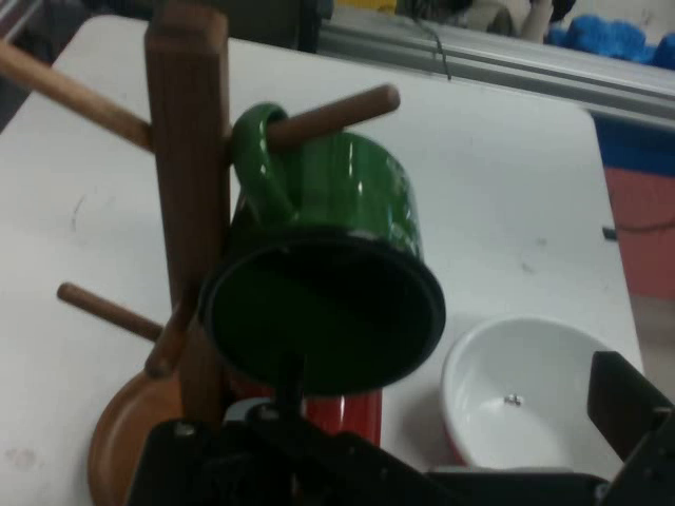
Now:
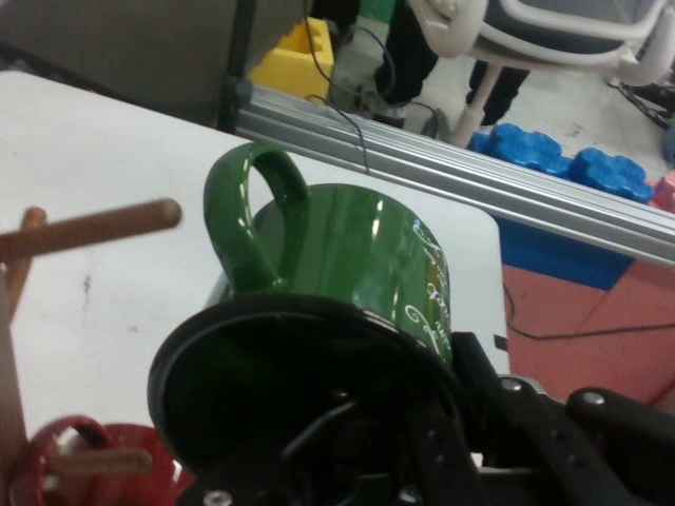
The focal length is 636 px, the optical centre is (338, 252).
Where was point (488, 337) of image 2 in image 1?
[597, 230]
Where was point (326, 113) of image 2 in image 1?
[401, 23]
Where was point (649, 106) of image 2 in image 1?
out of view
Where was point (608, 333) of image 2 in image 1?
out of view
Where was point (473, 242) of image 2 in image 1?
[570, 138]
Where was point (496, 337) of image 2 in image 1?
[604, 230]
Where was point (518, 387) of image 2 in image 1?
on the gripper
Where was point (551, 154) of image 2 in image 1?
[634, 42]
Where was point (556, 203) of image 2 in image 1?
[647, 93]
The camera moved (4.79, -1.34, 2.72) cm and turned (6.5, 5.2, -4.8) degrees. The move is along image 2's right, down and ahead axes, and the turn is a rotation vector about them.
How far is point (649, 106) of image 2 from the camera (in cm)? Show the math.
In image 1: out of view, so can't triangulate
Depth ~ 292.8 cm
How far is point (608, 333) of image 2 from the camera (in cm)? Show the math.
In image 1: out of view, so can't triangulate
Depth ~ 126.9 cm
